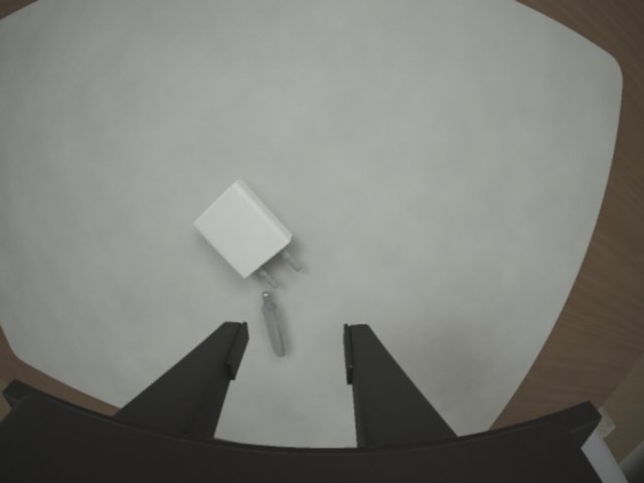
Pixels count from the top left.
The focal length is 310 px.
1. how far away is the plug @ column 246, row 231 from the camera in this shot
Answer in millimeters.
The plug @ column 246, row 231 sits about 169 millimeters away.
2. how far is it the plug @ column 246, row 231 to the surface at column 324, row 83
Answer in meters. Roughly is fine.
About 0.09 meters, straight-line.
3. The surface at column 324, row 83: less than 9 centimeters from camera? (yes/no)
no
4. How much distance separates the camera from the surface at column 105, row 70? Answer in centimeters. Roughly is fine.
Roughly 15 centimeters.
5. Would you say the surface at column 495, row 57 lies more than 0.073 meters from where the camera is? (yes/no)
yes
